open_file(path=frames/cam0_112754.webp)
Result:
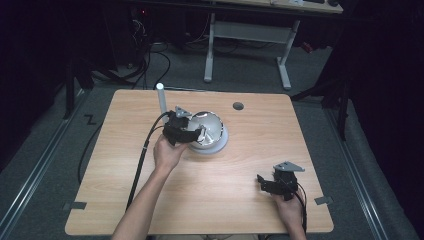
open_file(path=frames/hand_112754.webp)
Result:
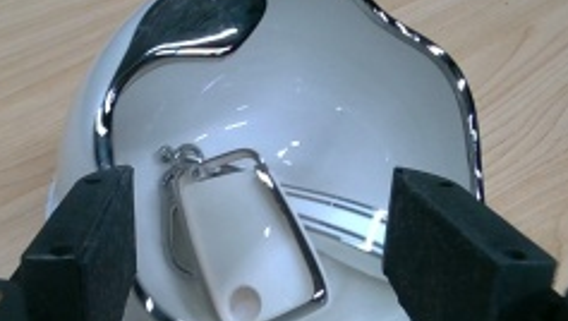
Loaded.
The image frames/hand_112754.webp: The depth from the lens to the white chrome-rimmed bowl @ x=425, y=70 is 185mm.
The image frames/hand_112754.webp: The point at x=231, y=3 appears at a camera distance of 138mm.
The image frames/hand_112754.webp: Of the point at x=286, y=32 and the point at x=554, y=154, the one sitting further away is the point at x=554, y=154.
